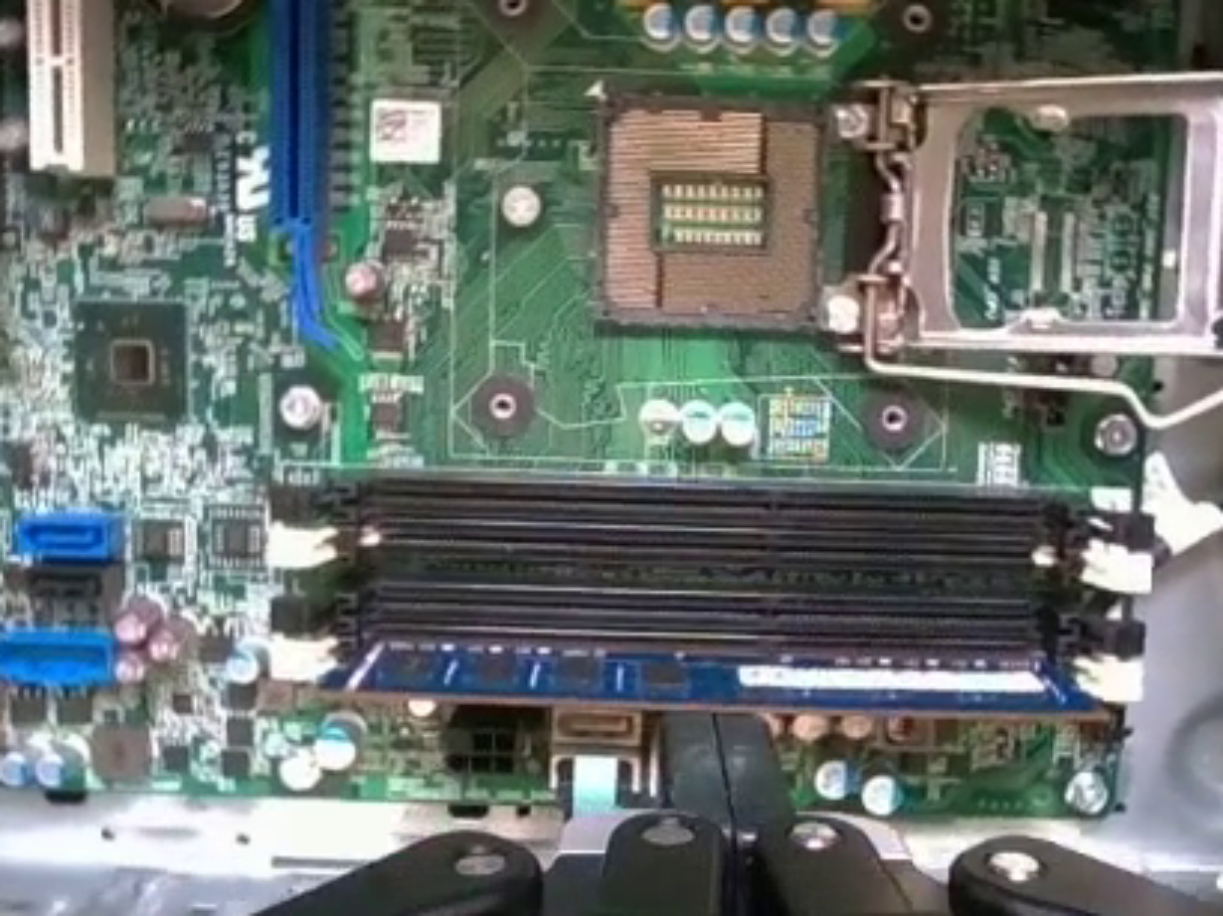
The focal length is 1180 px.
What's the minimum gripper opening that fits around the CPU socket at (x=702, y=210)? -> A grasp on the CPU socket at (x=702, y=210) requires a jaw opening of about 0.040 m.
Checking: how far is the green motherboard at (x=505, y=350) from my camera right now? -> The green motherboard at (x=505, y=350) lies at roughly 0.226 m from the camera.
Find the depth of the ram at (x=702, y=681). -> Measured from the camera, the ram at (x=702, y=681) is 0.212 m away.
